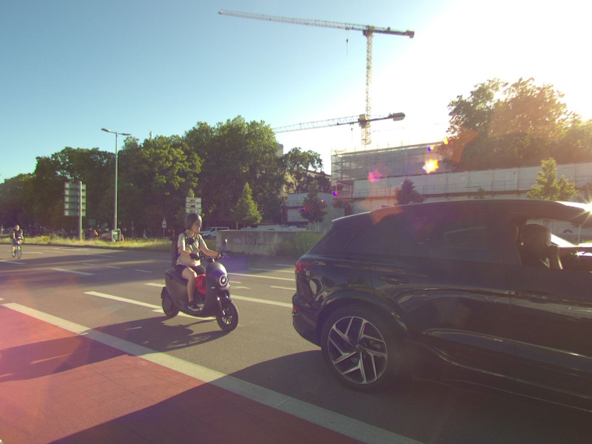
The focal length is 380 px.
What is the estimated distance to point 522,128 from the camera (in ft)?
164

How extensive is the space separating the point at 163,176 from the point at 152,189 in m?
3.47

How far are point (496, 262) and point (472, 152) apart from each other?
60784 millimetres

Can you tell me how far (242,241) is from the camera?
17.6 meters

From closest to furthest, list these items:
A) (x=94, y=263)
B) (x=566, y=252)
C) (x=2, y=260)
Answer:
(x=566, y=252) → (x=94, y=263) → (x=2, y=260)

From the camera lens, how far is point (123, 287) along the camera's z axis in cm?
920

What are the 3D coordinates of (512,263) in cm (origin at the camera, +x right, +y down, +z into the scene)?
(155, 29, 288)

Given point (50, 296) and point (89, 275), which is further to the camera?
point (89, 275)

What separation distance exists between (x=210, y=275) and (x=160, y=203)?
217 ft

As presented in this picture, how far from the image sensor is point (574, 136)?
1889 inches

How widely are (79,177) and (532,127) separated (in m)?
75.8

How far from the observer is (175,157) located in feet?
206

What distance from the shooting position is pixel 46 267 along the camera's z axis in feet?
44.8

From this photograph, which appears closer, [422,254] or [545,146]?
[422,254]

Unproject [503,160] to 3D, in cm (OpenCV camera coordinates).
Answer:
(2632, -773, 5108)

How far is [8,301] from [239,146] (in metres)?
73.7

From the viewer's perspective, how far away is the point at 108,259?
17.0 meters

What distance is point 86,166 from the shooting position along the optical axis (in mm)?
71435

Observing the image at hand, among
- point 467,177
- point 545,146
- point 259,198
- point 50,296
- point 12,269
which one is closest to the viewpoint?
point 50,296

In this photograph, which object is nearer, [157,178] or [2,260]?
[2,260]

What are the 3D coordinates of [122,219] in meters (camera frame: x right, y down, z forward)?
(-27.12, -0.41, 56.86)

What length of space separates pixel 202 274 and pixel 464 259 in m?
3.91

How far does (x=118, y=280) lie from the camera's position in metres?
10.3
